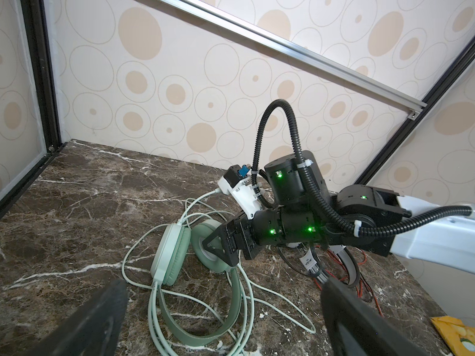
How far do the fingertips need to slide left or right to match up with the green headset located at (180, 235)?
0.070 meters to the left.
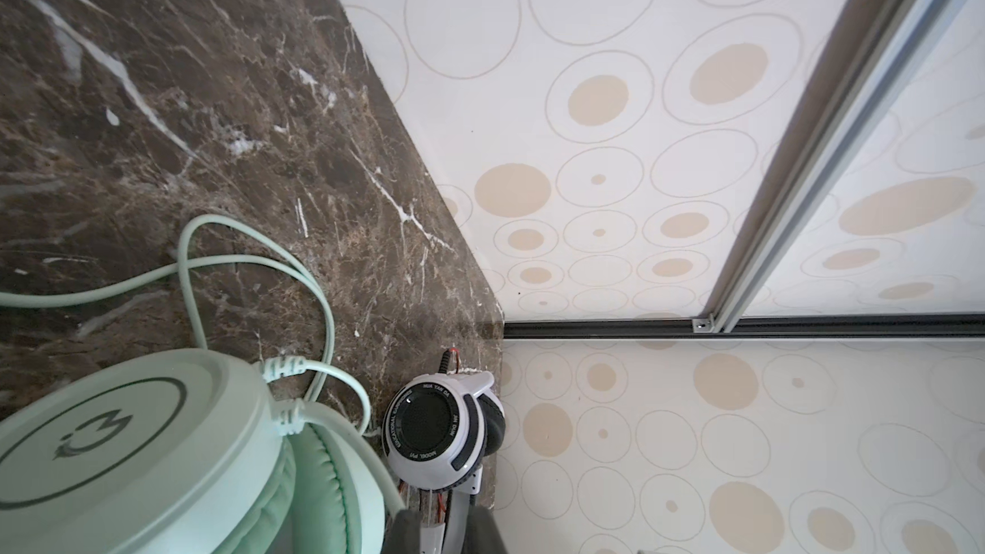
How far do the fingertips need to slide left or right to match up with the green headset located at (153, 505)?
0.072 meters to the left.
